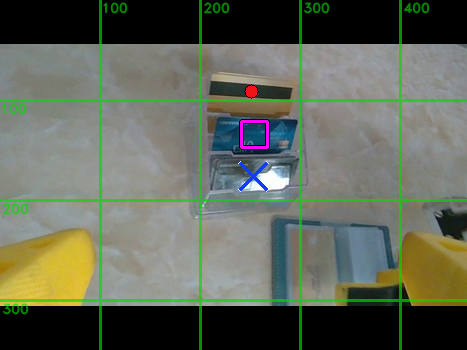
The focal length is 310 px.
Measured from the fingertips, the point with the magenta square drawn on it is 0.20 m away.
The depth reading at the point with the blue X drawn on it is 0.29 m.
